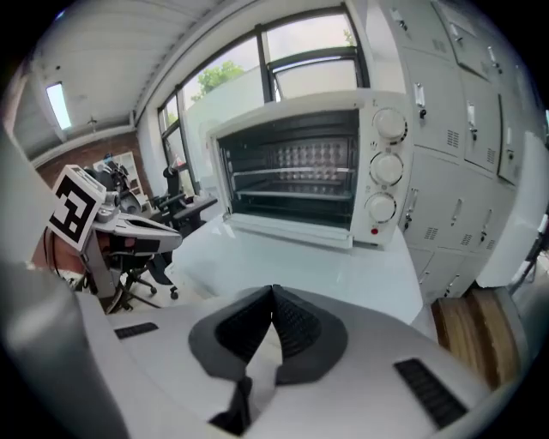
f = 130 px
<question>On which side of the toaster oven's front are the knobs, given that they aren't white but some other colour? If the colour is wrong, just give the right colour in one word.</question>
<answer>White</answer>
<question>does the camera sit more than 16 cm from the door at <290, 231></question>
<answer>Yes</answer>
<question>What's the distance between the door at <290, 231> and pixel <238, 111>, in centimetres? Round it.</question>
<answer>169 cm</answer>
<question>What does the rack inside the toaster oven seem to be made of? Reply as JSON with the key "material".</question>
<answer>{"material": "metal"}</answer>
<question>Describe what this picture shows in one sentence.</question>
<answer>A wide-angle view past black gripper fingers shows a white toaster oven on a white table, with pale lockers to the right and windows and office furniture behind.</answer>
